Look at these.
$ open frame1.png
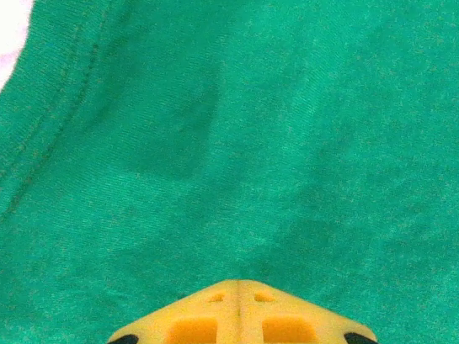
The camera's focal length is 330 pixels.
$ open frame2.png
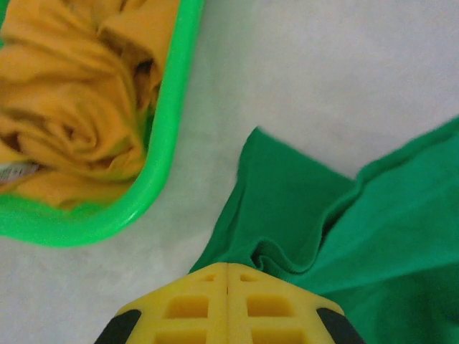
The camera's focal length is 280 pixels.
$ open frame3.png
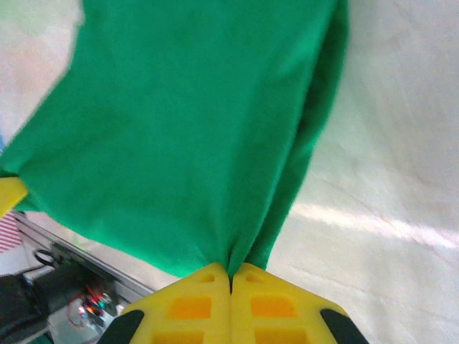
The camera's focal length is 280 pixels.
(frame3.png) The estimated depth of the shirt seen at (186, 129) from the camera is 20.3cm.
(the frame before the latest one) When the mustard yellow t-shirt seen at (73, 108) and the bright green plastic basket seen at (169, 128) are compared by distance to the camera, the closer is the bright green plastic basket.
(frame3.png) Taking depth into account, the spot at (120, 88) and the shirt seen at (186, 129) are 8.1cm apart.
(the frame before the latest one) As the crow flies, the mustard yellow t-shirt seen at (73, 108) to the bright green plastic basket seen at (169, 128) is 8.8cm.
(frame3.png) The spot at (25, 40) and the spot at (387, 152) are 44.7cm apart.
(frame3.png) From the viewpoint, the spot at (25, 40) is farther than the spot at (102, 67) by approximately 11.9cm.
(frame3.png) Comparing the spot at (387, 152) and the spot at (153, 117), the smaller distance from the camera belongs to the spot at (387, 152).
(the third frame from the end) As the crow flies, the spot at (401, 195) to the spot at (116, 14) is 11.2cm.
